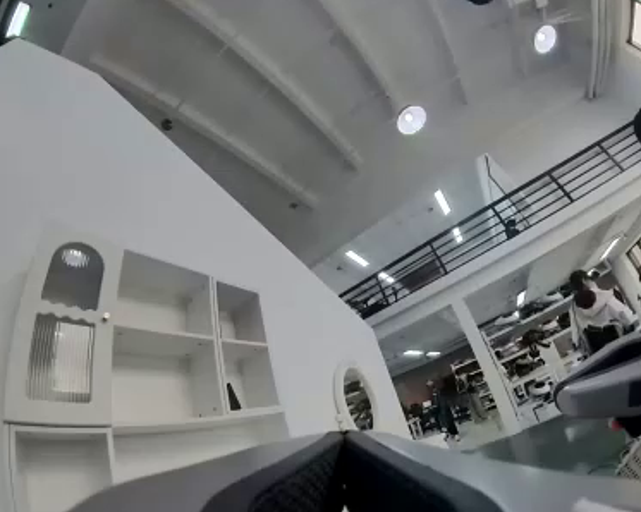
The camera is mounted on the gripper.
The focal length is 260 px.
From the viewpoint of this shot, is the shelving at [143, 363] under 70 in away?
Yes
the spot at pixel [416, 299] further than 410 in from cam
No
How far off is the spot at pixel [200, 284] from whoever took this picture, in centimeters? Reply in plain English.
Looking through the camera, the spot at pixel [200, 284] is about 118.4 cm away.
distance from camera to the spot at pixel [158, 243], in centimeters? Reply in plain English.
The z-distance from the camera to the spot at pixel [158, 243] is 132.9 cm.
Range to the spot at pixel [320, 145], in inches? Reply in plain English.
The camera sees the spot at pixel [320, 145] at a depth of 196.9 in.
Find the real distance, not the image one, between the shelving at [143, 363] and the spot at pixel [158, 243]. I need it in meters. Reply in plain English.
A straight line from the shelving at [143, 363] to the spot at pixel [158, 243] would be 0.677 m long.
